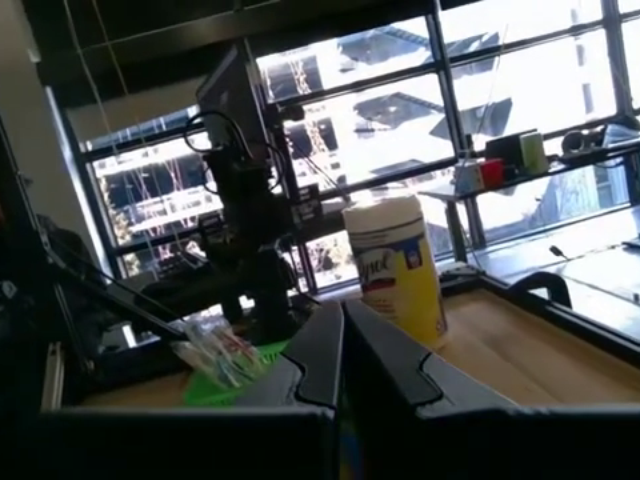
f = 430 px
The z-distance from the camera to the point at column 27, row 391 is 2.5 feet.
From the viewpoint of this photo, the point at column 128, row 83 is 10.6 feet away.
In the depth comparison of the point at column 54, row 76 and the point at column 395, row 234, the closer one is the point at column 395, row 234.
